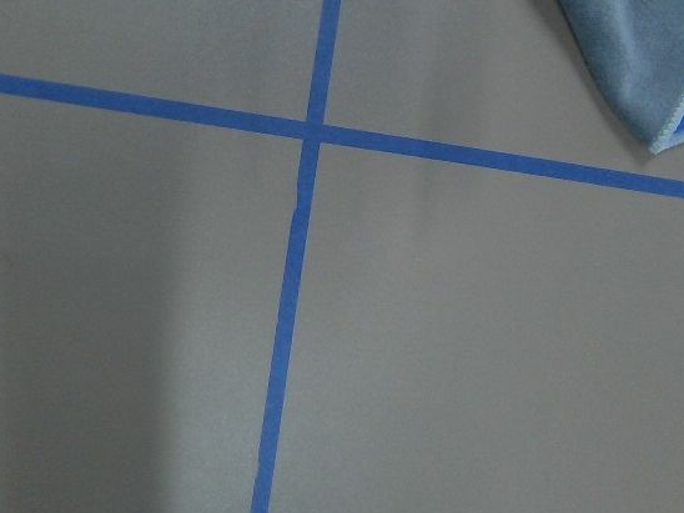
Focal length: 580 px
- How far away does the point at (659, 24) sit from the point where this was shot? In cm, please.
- 34.5 cm.
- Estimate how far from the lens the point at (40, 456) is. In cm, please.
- 32.3 cm.
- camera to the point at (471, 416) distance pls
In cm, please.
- 35.5 cm.
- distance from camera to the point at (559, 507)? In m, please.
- 0.367 m.
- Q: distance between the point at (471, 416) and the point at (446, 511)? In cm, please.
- 6.0 cm.
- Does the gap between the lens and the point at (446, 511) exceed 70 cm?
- No.
